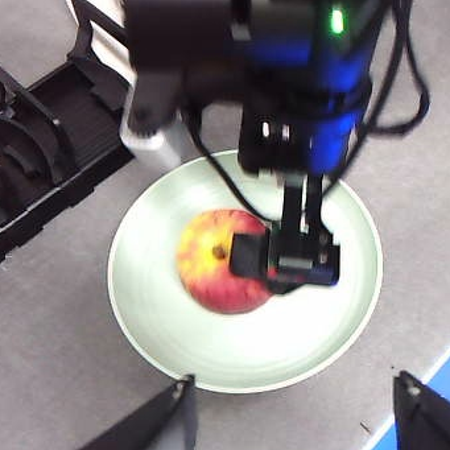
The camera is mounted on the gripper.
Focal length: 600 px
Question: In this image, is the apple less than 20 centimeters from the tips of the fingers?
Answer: No.

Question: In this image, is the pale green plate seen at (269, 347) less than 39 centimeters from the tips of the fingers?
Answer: Yes.

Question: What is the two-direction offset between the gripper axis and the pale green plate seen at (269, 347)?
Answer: 2.0 centimeters to the left, 13.0 centimeters down.

